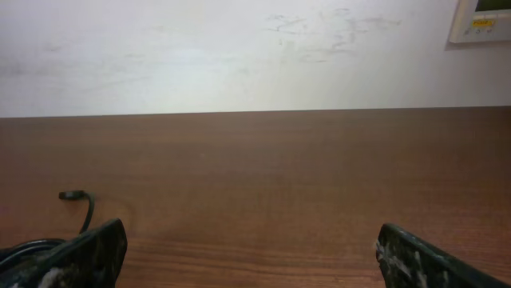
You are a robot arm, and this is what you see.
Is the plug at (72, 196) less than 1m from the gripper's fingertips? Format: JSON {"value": true}
